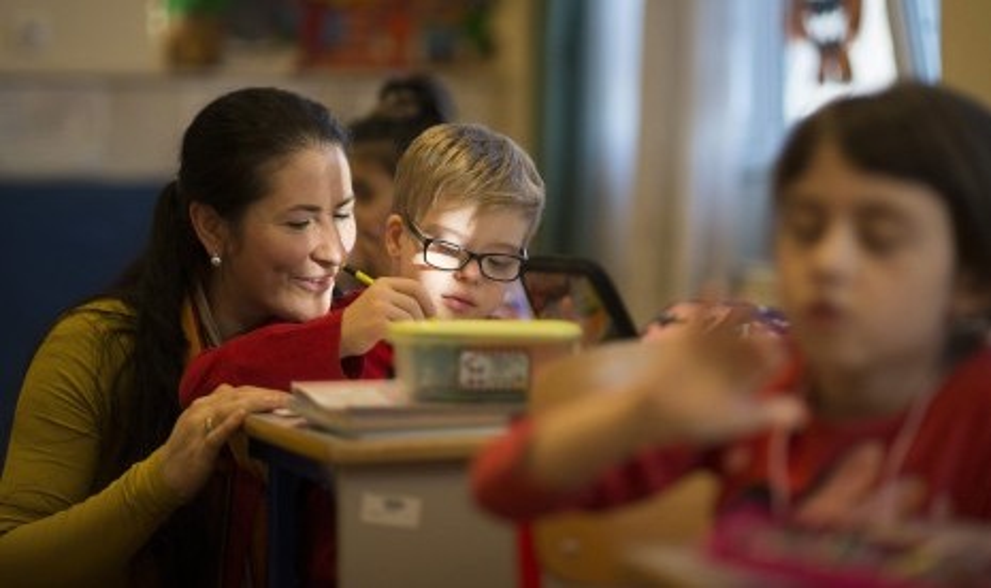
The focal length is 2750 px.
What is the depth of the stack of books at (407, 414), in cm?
225.9
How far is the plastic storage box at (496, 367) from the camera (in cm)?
226.4
